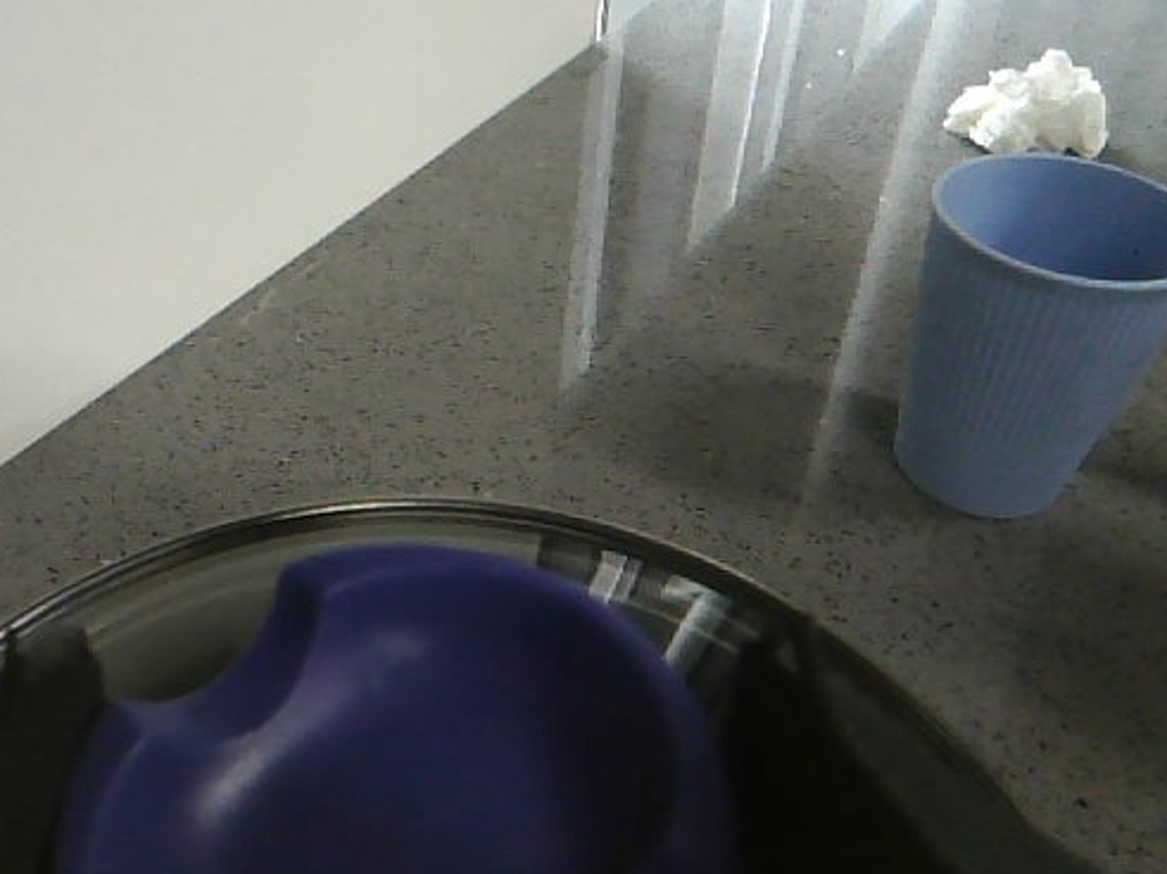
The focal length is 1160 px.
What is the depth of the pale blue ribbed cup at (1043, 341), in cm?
39.0
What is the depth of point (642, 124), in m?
0.635
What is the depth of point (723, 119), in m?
0.639
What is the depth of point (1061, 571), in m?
0.381
